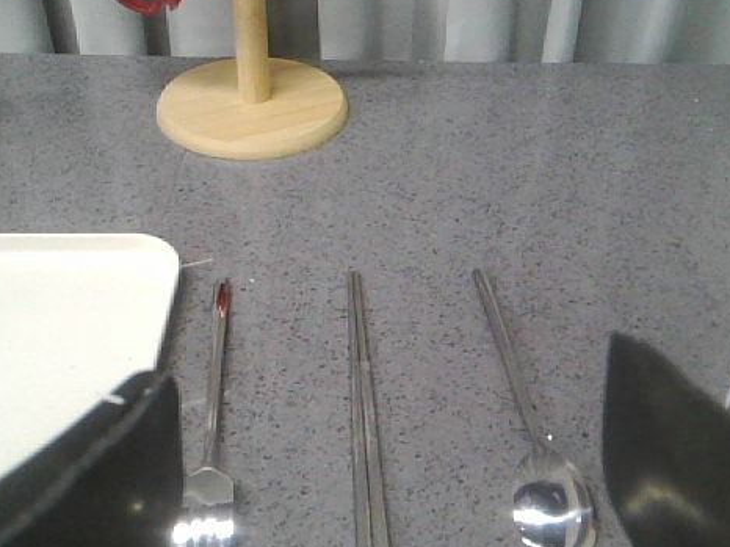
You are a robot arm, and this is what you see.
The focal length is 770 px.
Q: You're trying to reach the fork. Move left or right?
A: left
Q: I'm trying to aim at the spoon — tell me the sideways and up/down shift. Answer in cm. Just the number. Use signs: + is left and down.
A: [-7.1, +17.2]
Q: Along the approach axis only, how far from the fingertips to the spoon? Answer in cm. Just the number.
A: 18.0
